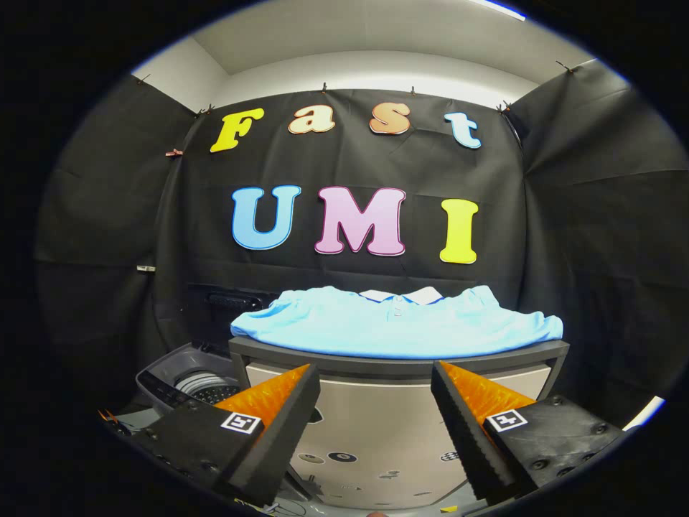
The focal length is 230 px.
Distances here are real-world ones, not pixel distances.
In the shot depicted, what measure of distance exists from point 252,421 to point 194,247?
1158mm

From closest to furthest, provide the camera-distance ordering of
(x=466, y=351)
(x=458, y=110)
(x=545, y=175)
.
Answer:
1. (x=466, y=351)
2. (x=545, y=175)
3. (x=458, y=110)

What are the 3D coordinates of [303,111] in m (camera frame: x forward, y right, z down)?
(0.982, -0.243, -0.869)

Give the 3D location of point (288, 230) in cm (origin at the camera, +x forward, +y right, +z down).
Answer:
(95.7, -23.4, -13.5)

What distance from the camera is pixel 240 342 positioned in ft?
0.710

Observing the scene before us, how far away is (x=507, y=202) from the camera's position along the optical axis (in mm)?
814

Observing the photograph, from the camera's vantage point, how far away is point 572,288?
0.536 m

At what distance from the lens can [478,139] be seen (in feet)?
2.791

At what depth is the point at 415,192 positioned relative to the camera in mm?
902

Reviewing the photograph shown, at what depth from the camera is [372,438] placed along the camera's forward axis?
20.1 cm

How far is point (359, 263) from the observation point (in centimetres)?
92.4

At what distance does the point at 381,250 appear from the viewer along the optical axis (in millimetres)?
913

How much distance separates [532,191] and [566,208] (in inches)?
8.86

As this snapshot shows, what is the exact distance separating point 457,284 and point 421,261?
18.5 centimetres

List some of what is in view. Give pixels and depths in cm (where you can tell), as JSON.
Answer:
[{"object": "grey cabinet", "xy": [400, 417], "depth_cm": 19.4}, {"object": "wall", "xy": [199, 230], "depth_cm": 97.9}, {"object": "washing machine", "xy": [189, 383]}, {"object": "light blue polo shirt", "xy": [398, 324]}]

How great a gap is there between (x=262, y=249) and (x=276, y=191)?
294 millimetres

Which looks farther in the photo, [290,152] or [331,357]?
[290,152]

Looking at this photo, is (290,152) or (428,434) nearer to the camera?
(428,434)
